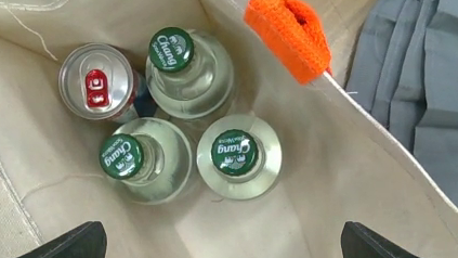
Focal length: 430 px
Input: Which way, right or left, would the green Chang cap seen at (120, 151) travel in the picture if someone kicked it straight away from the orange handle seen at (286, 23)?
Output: left
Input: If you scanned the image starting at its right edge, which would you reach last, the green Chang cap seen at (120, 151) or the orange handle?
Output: the green Chang cap
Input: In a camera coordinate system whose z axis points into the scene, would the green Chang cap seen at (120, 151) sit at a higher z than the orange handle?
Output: yes
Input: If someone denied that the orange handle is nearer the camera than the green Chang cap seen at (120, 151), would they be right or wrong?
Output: wrong
